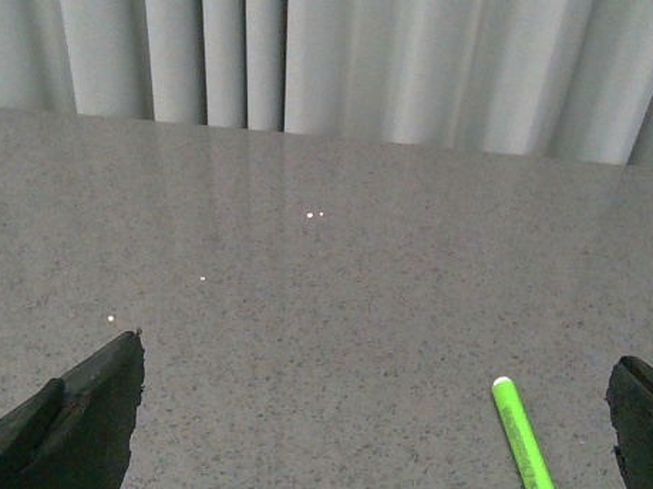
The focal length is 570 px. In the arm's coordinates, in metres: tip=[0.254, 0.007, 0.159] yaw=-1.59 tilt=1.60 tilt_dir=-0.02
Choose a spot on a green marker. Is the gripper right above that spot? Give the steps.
Green marker: pixel (535, 469)
Going straight down, the gripper lands: below the picture
Offset right in the picture ≈ 0.118 m
Offset up in the picture ≈ 0.140 m
Picture right, in the arm's axes = (cos(yaw), sin(yaw)) = (cos(-1.59), sin(-1.59)) = (-0.019, -1.000)
Picture up, in the arm's axes = (-sin(yaw), cos(yaw)) = (1.000, -0.019)
Move = offset right × picture right + offset up × picture up = 0.118 × (-0.019, -1.000) + 0.140 × (1.000, -0.019) = (0.138, -0.121) m
New position = tip + move = (0.254, 0.007) + (0.138, -0.121) = (0.392, -0.114) m
Distance to move = √(0.138² + (-0.121)²) = 0.184 m
Lined up (within 0.02 m)? 0.184 ≥ 0.02, so no
